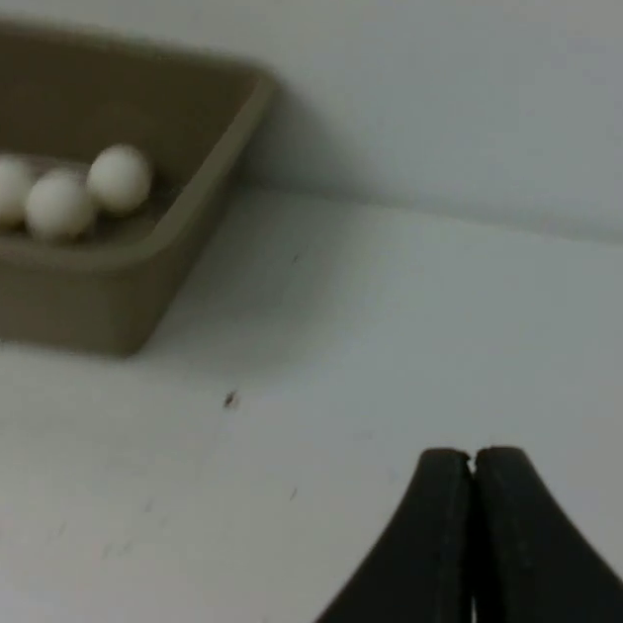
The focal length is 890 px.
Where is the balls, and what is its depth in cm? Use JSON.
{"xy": [59, 204], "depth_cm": 57.3}
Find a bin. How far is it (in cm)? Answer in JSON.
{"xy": [38, 302], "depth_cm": 48.1}
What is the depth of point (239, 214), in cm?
64.0
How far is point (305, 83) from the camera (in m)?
0.621
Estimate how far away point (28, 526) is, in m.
0.431
